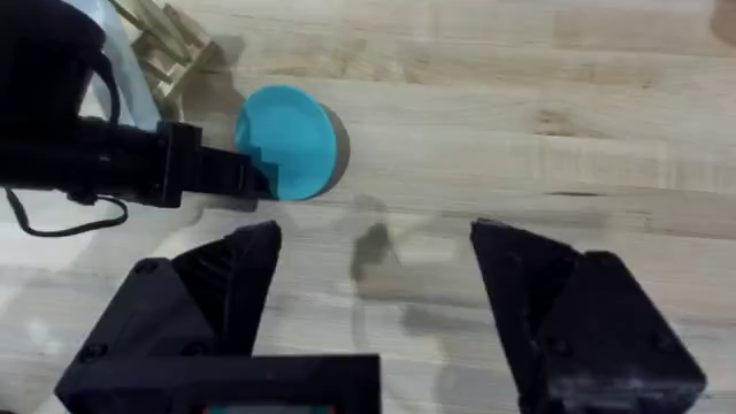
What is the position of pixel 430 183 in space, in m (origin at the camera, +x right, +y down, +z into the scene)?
(0.059, -0.018, 0.429)

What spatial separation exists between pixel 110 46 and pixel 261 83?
0.549 ft

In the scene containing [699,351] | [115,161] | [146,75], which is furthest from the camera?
[146,75]

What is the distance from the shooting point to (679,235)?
1.335 feet

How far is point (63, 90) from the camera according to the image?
10.01 inches

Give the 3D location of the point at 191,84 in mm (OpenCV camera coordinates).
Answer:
(-197, -127, 457)

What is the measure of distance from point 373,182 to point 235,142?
14.7 centimetres

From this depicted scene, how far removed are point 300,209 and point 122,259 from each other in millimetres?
198

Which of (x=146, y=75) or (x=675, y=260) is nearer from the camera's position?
(x=675, y=260)

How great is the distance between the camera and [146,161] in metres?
0.32

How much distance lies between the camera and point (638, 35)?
42.7 centimetres

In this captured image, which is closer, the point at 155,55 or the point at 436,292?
the point at 436,292

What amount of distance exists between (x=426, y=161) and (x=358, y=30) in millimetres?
159

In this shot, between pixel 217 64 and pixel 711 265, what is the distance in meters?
0.54

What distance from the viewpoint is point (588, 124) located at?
422mm

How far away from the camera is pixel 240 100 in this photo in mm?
451

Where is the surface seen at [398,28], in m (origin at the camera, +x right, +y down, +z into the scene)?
(0.027, -0.183, 0.445)

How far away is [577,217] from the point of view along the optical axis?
41.5 cm

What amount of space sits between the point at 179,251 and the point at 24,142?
20.5 centimetres

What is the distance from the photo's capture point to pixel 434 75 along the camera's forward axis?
43.8cm

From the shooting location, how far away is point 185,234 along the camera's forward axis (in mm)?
443

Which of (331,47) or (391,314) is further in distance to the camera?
(331,47)

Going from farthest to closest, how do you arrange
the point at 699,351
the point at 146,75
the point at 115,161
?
the point at 146,75
the point at 699,351
the point at 115,161
